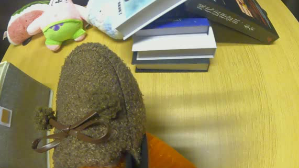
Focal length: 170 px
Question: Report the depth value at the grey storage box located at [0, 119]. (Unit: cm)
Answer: Maybe 22.3 cm.

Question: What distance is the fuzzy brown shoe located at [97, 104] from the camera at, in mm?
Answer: It's about 120 mm away.

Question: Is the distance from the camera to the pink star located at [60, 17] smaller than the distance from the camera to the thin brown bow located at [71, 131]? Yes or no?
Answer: No.

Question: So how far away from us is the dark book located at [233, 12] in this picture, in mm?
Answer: Depth: 284 mm.

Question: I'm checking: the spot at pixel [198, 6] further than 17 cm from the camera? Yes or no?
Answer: Yes.

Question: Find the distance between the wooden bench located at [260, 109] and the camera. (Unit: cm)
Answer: Approximately 30.0 cm.

